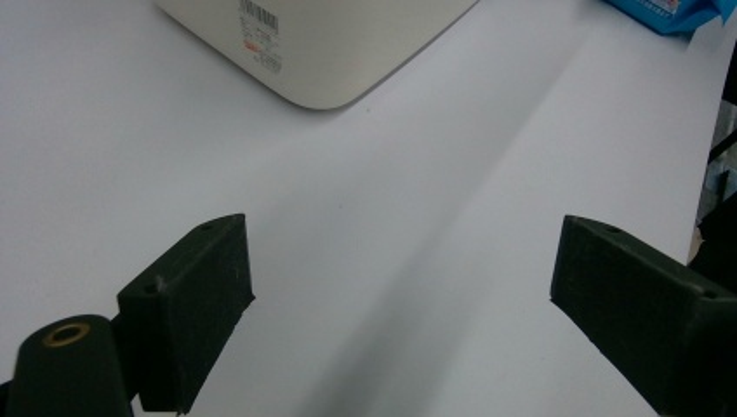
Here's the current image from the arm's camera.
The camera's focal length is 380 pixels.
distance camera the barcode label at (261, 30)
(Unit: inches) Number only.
7.3

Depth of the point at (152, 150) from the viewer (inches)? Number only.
7.9

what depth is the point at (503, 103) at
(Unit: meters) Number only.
0.265

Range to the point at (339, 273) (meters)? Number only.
0.186

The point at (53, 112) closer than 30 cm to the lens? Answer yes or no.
Yes.

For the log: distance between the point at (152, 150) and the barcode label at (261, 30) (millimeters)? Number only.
86

